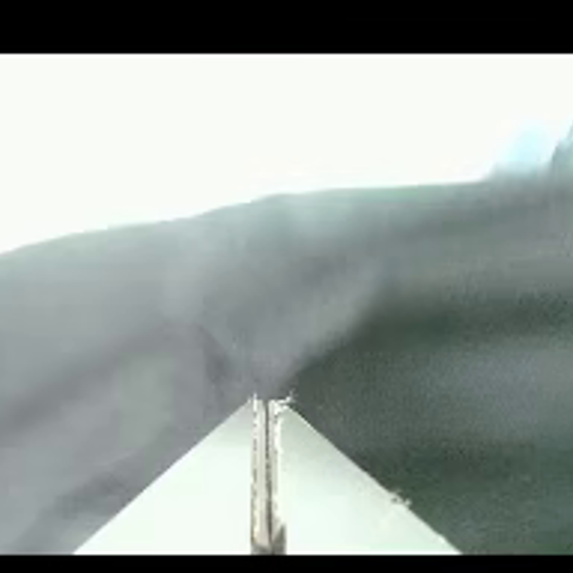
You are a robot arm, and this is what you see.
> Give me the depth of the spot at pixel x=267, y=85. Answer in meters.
Approximately 0.25 metres.
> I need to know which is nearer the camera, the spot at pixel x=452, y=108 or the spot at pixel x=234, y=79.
Closer: the spot at pixel x=234, y=79
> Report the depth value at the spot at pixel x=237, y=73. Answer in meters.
That's 0.24 metres.
